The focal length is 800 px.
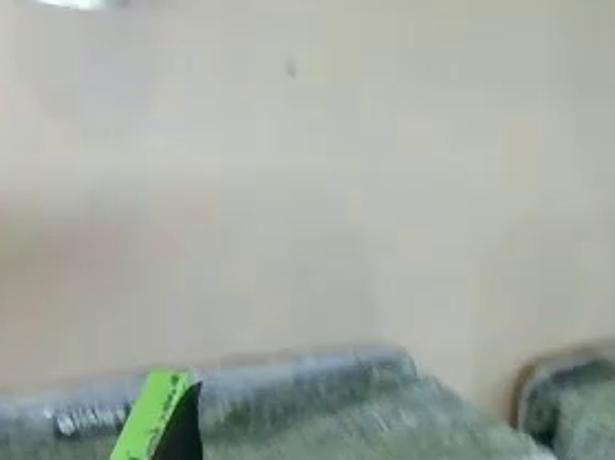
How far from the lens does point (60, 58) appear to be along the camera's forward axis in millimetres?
304

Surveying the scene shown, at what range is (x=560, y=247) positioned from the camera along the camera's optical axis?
1.427 feet

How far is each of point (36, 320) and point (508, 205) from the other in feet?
0.802

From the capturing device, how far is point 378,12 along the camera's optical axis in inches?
14.36

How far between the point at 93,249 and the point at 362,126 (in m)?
0.136

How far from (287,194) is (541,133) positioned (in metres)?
0.154

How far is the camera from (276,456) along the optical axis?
29.2cm

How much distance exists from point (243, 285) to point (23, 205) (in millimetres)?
103

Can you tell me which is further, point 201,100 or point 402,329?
point 402,329

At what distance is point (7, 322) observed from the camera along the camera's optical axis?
30.7 cm

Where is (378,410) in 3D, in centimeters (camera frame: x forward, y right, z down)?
(33.0, 2.9, 7.6)

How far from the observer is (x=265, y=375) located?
0.358 m

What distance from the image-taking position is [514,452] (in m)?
0.289

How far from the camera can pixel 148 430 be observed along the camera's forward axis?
0.121m

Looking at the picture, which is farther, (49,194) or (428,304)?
(428,304)

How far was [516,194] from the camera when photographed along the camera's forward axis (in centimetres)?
41.7

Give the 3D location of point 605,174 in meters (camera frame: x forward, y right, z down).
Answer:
(0.445, 0.174, -0.032)

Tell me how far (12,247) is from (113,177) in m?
0.050

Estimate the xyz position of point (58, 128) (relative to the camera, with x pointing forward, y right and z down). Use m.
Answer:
(0.307, -0.100, -0.040)

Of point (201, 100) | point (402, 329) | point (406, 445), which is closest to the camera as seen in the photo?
point (406, 445)

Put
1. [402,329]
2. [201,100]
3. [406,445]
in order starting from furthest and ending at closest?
[402,329], [201,100], [406,445]

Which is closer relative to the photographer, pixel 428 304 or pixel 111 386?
pixel 111 386

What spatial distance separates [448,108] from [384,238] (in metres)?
0.073
